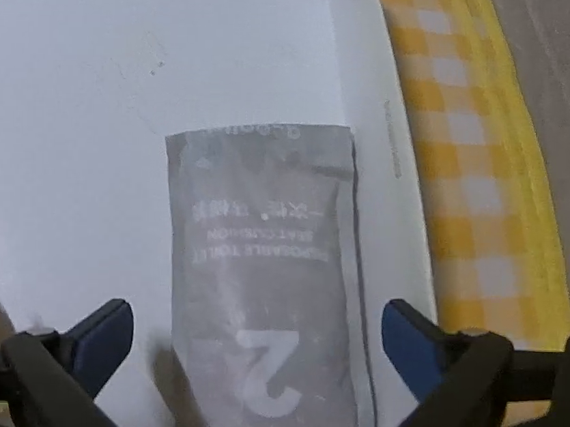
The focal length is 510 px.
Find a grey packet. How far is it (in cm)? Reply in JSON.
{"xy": [267, 322], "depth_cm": 16.1}
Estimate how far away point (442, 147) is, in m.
0.234
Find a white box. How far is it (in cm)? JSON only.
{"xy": [2, 66], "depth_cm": 22.1}
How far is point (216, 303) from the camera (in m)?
0.165
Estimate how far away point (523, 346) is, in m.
0.191
